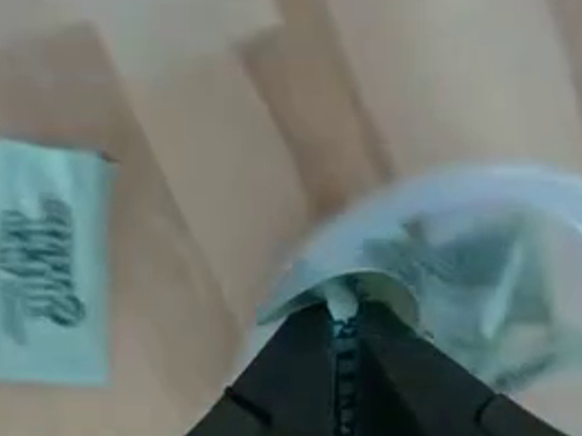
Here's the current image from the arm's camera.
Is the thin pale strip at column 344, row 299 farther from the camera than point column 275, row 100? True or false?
false
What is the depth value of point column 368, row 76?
roughly 18.8 cm
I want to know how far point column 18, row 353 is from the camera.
roughly 18.4 cm
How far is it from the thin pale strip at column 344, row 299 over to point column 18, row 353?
roughly 11.1 cm
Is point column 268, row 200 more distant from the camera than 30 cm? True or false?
false
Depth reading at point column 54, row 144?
roughly 17.7 cm
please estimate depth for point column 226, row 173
roughly 18.6 cm
